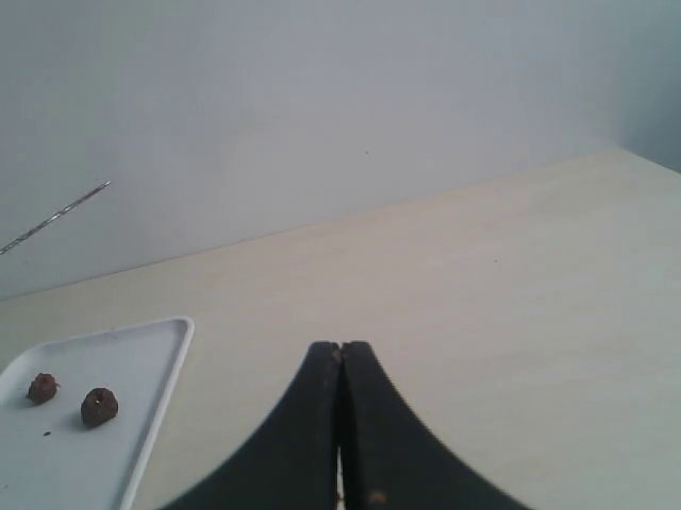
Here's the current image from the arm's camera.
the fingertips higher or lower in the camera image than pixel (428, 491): higher
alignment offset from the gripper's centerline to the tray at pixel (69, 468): left by 8 in, down by 9 in
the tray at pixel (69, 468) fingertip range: 15 in
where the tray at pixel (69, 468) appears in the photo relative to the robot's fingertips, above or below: below
